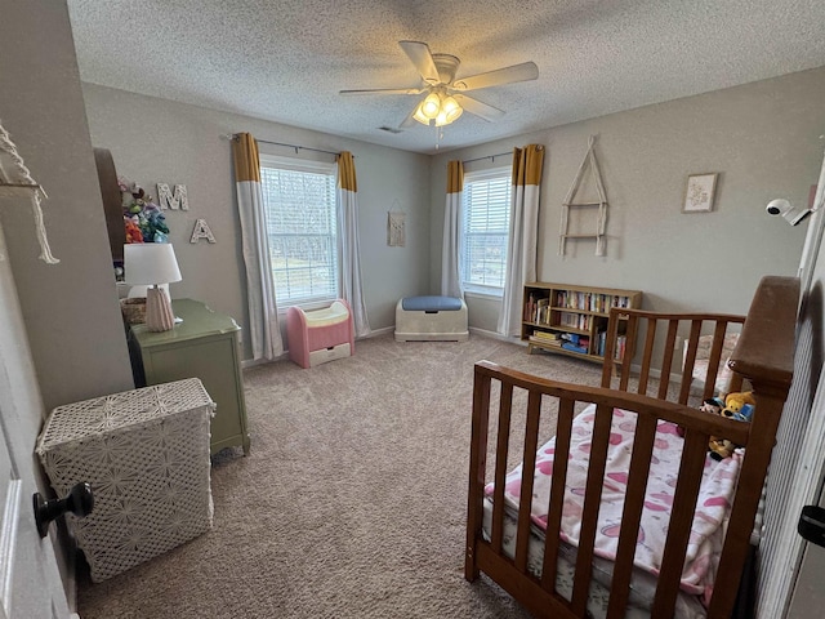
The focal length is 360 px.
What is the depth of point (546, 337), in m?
3.686
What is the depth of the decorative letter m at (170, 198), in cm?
286.1
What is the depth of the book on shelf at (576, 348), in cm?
346.7
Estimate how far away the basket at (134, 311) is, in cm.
205.5
